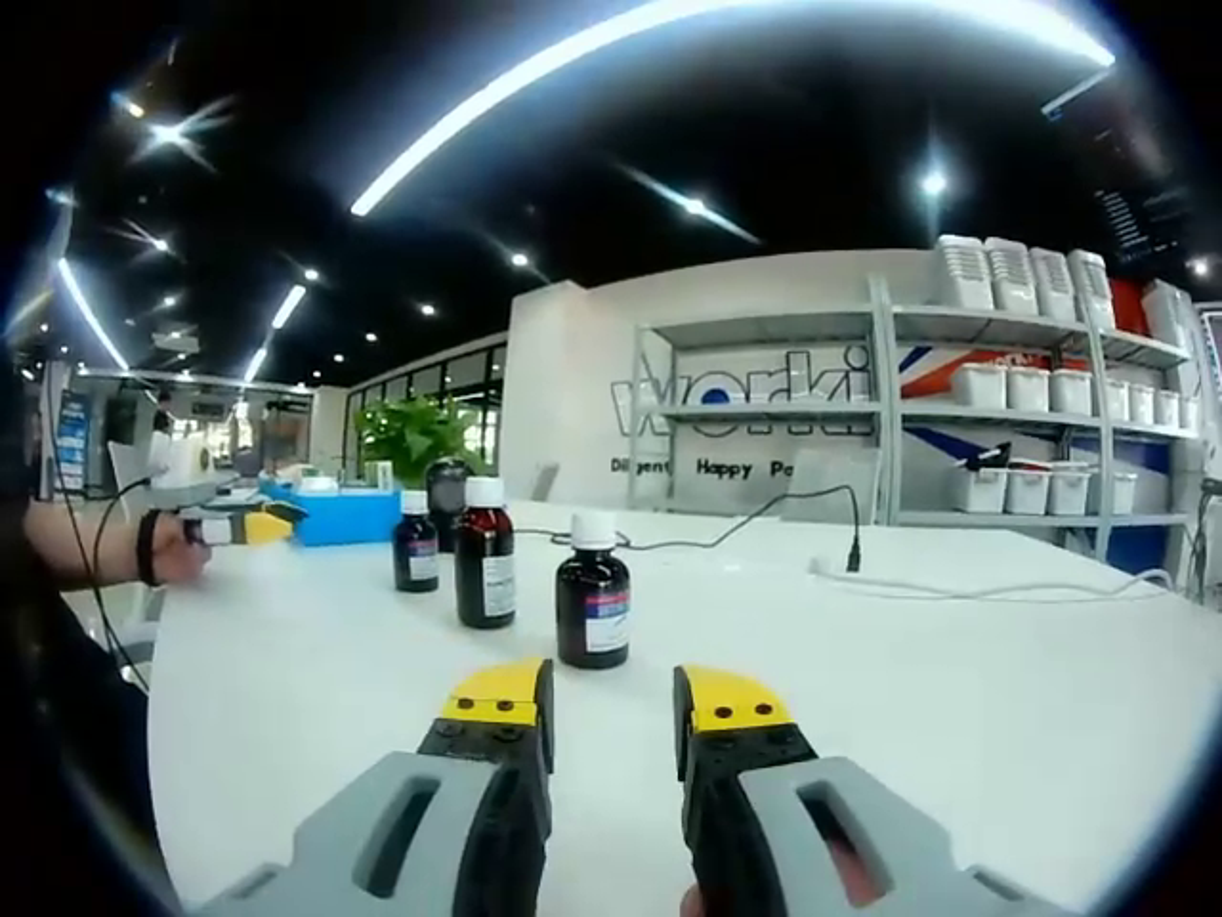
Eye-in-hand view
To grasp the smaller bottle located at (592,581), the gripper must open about 4.4 cm.
